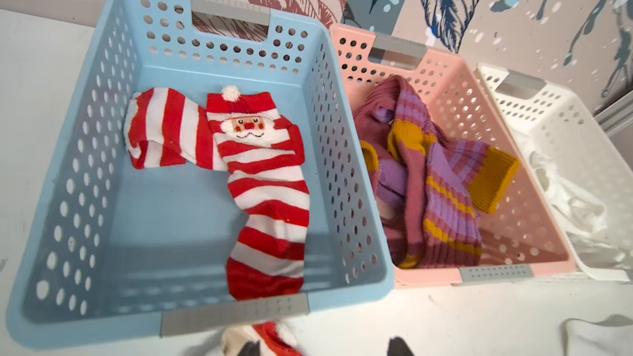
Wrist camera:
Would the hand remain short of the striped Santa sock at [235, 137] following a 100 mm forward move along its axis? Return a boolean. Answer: true
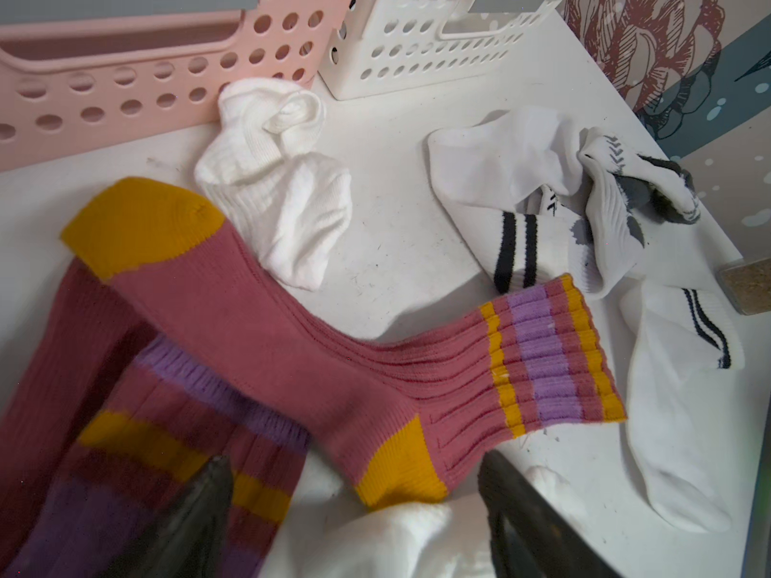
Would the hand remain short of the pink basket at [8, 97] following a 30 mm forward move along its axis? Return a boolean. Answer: true
